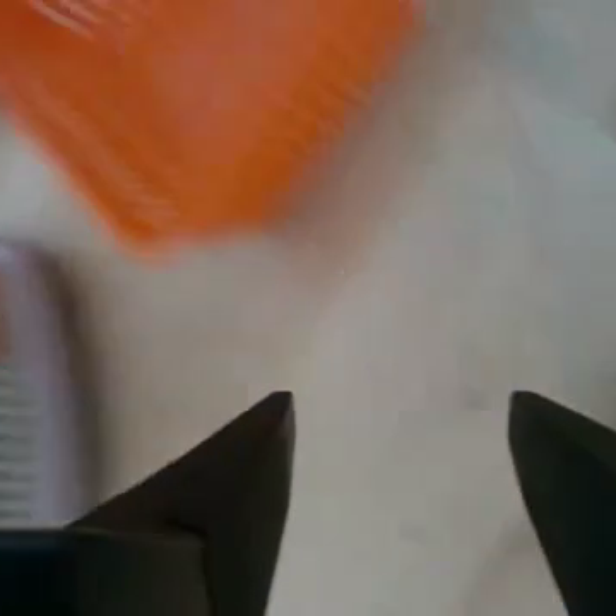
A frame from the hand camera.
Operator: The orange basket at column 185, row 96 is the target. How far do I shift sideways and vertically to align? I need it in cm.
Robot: 7.0 to the left and 6.1 up
